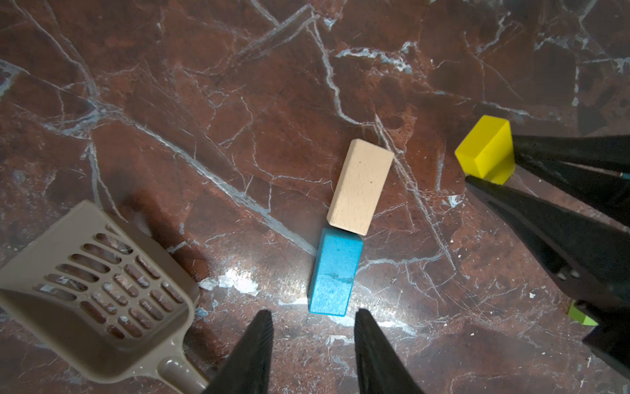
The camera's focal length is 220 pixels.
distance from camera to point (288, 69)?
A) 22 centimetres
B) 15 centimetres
B
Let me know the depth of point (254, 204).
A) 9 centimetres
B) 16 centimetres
B
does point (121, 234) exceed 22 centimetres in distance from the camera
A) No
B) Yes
A
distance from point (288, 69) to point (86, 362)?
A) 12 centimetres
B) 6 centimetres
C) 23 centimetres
C
